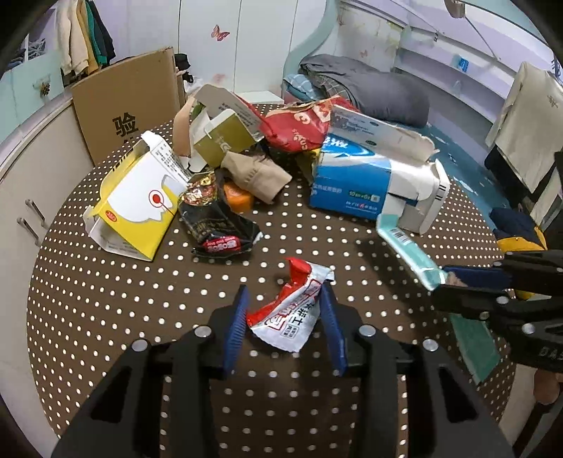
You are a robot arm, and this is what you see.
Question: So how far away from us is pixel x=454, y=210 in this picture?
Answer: 21.3cm.

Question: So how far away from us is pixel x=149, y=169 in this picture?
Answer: 14.2cm.

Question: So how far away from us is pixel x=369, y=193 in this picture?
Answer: 15.7cm.

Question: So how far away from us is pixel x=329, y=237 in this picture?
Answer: 16.5cm.

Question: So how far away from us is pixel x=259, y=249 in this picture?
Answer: 15.2cm.

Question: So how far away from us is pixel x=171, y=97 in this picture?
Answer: 66.0cm.

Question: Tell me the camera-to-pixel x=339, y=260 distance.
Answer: 15.2cm.

